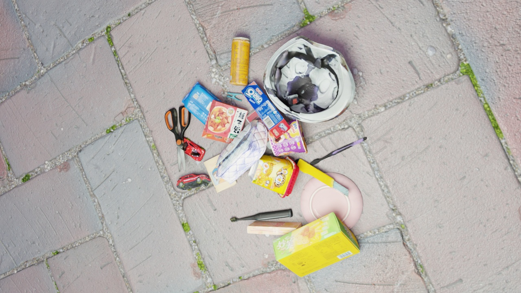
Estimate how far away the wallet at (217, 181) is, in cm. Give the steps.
Edge pixels: (213, 156), (227, 188)
Physical size ~ 11.7 cm
Size in pixels = sqrt((227 - 213)**2 + (188 - 156)**2) = 35 px
Focal length ~ 370 px
Depth = focal length * physical size / size in pixels = 370 * 11.7 / 35 = 123.7 cm
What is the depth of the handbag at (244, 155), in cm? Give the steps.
Edge pixels: (265, 127), (217, 177)
Physical size ~ 21.3 cm
Size in pixels = sqrt((265 - 217)**2 + (177 - 127)**2) = 69 px
Depth = focal length * physical size / size in pixels = 370 * 21.3 / 69 = 114.2 cm
